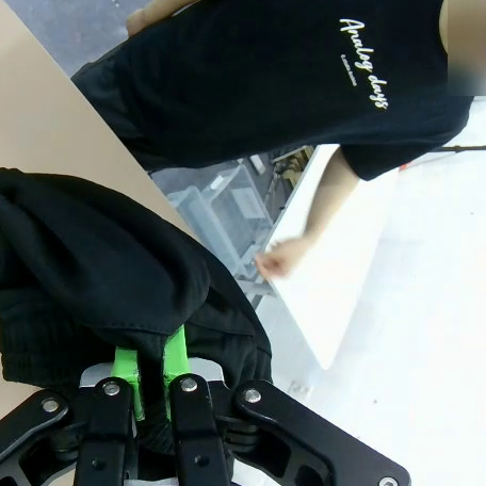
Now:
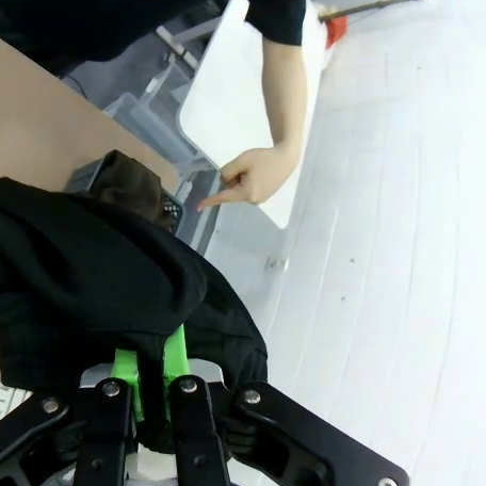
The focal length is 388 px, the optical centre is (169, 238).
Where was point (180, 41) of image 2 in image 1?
hidden
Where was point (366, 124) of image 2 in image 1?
[414, 264]
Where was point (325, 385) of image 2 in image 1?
out of view
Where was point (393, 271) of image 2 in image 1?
[413, 419]
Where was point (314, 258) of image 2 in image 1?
[338, 391]
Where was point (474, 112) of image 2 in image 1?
out of view
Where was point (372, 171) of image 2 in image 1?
[412, 314]
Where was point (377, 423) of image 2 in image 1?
out of view
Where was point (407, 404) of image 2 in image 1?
out of view
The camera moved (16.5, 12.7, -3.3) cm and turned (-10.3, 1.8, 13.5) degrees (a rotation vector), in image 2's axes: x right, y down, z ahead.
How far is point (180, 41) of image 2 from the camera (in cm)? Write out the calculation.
Same point in image 1: hidden, so can't triangulate
Depth by eye ≈ 206.6 cm
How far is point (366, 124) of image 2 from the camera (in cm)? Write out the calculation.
Same point in image 1: (414, 264)
Lens distortion: too large to triangulate
Depth by eye ≈ 185.0 cm
